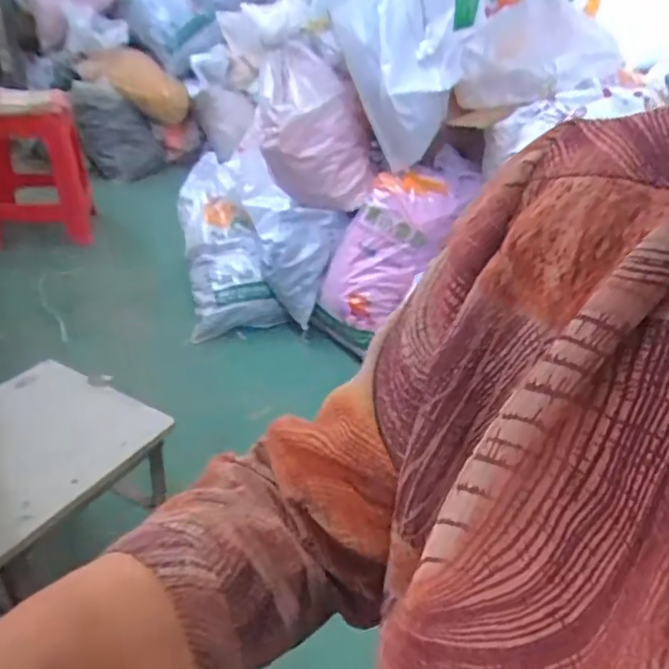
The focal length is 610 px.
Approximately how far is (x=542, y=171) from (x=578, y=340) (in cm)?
7.5

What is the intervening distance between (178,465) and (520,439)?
1465mm

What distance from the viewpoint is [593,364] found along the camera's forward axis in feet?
0.638

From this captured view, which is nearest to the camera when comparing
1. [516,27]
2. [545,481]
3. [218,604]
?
[545,481]

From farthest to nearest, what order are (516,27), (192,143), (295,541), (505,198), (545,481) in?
(192,143)
(516,27)
(295,541)
(505,198)
(545,481)

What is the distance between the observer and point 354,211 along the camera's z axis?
5.500 feet

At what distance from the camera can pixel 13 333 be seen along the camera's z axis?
1.681m

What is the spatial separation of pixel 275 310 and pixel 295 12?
31.05 inches

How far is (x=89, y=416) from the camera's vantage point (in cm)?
97.9

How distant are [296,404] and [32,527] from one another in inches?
33.86

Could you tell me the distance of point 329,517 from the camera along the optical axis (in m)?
0.324

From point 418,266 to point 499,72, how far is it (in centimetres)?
51.3

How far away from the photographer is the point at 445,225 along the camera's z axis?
5.159ft

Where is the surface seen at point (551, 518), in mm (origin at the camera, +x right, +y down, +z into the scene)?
(73, 62, 207)

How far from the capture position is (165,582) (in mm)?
274

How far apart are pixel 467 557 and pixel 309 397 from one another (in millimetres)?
1415

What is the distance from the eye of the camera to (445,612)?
23.0cm

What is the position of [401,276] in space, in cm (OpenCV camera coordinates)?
(17.1, -15.0, 157.6)

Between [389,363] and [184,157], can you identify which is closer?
[389,363]

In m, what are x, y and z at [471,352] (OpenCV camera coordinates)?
(0.052, 0.007, 0.231)

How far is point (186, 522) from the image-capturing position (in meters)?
0.304

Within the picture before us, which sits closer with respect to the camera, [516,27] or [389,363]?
[389,363]

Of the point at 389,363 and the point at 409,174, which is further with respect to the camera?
the point at 409,174
